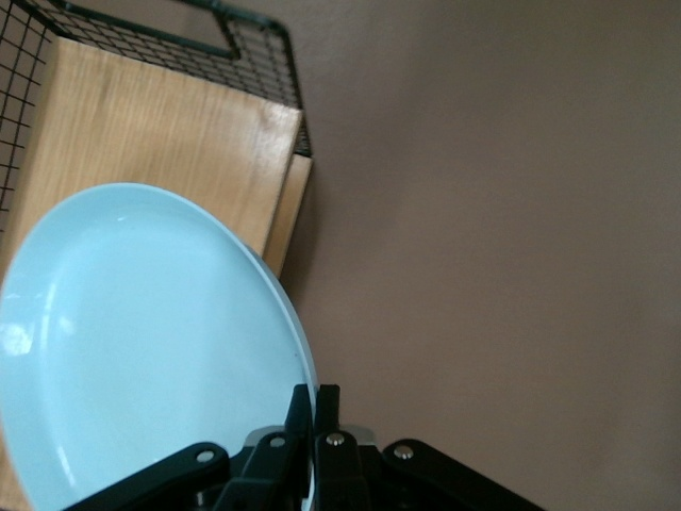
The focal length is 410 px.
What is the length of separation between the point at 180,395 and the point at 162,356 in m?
0.019

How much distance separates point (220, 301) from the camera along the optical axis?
173 mm

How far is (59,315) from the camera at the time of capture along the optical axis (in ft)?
0.631

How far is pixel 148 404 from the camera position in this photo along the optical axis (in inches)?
7.23

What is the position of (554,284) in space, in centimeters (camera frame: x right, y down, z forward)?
(22.2, 2.9, 43.0)

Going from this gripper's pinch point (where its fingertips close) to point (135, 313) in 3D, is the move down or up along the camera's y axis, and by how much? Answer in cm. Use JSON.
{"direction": "up", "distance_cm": 3.5}

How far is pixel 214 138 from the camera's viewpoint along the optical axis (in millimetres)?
246

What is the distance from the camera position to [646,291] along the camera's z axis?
0.433 meters

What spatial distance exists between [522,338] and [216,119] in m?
0.365

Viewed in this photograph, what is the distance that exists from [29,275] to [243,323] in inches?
4.12

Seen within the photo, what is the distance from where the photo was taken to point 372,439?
0.129 metres

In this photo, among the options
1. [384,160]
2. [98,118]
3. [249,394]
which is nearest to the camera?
[249,394]

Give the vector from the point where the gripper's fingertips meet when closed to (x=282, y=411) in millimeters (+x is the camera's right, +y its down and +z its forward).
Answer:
(-14, 3, 2)

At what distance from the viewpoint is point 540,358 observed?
43.4cm

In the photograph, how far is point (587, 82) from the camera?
41.8 centimetres

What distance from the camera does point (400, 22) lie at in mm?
406

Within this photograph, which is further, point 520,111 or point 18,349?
point 520,111

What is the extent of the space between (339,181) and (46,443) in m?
0.307

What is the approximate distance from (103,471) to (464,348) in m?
0.340

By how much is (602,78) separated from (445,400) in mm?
371

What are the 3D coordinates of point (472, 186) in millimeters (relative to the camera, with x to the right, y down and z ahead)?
(132, -72, 419)

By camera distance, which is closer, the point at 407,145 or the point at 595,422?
the point at 407,145

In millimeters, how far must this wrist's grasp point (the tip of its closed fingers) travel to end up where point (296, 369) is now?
17

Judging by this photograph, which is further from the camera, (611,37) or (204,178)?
(611,37)

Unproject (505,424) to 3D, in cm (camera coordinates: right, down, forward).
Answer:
(17.4, 17.8, 43.6)

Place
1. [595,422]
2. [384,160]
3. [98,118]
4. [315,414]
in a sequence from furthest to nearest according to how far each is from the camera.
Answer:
[595,422] → [384,160] → [98,118] → [315,414]

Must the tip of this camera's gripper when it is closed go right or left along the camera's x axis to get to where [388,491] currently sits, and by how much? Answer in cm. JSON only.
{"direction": "right", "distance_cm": 2.3}
